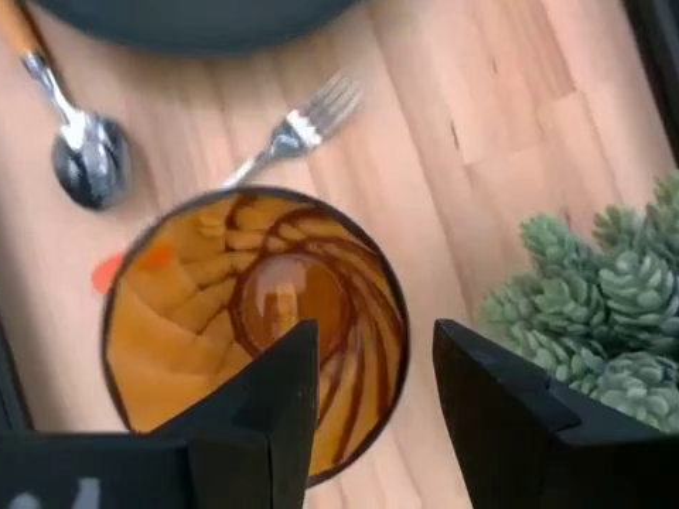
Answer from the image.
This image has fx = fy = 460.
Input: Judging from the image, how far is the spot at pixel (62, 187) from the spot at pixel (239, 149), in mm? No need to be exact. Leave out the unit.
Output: 89
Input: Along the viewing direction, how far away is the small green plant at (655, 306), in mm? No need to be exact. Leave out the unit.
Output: 130
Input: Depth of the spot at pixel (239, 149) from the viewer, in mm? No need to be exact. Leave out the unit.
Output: 248
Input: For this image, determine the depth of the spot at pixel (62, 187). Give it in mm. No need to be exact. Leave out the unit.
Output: 226
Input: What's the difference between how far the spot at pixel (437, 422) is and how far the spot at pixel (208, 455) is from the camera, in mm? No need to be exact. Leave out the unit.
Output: 206
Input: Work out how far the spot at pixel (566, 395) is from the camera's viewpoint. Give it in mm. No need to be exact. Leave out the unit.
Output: 70
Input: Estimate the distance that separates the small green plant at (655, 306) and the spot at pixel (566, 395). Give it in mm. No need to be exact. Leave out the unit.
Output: 82
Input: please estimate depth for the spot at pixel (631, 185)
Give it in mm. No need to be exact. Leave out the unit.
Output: 247
